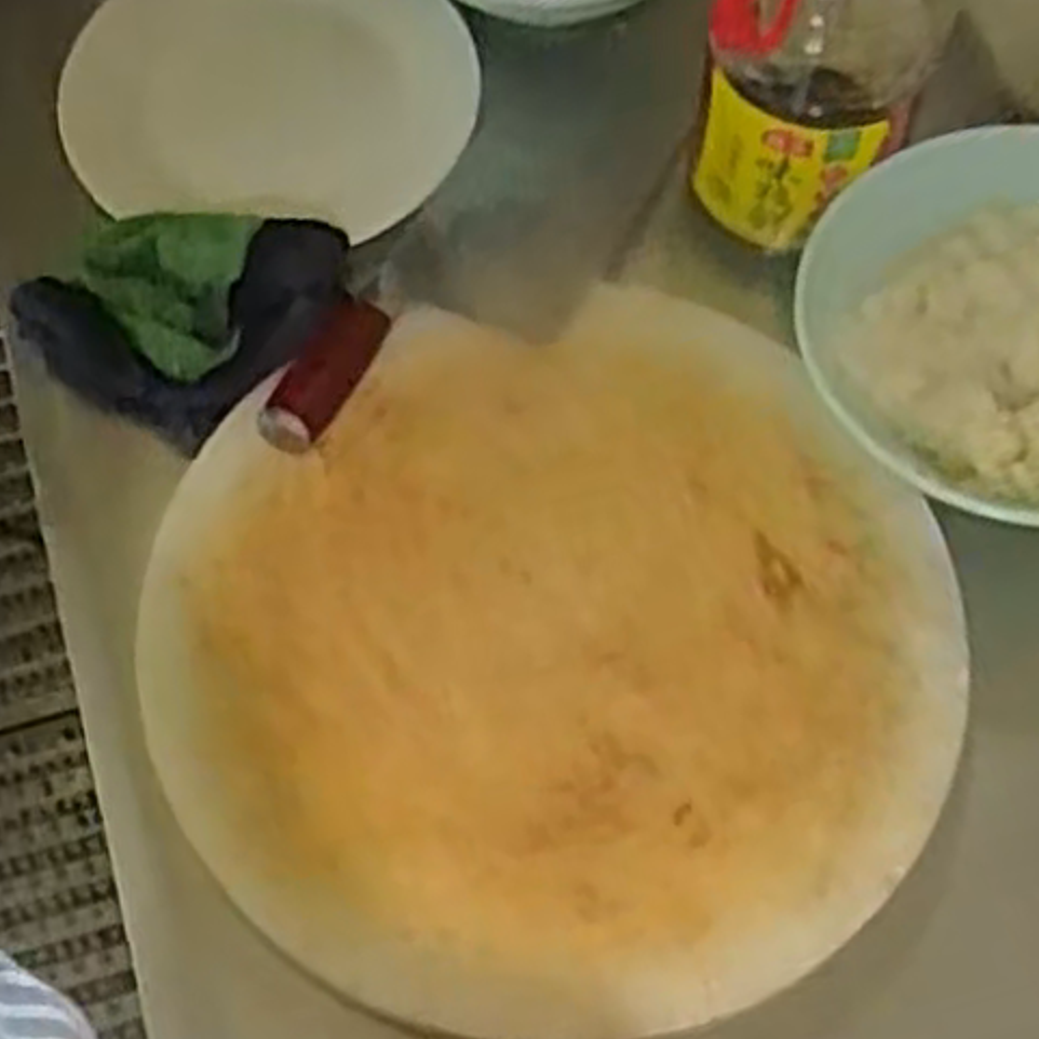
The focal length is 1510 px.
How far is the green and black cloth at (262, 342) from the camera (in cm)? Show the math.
Endpoints: (19, 334), (350, 251)
Physical size ≈ 18.6 cm
Apparent size = √((350 − 19)² + (334 − 251)²) = 341 px
Depth = focal length × physical size ÷ apparent size = 1510 × 18.6 ÷ 341 = 82.4 cm
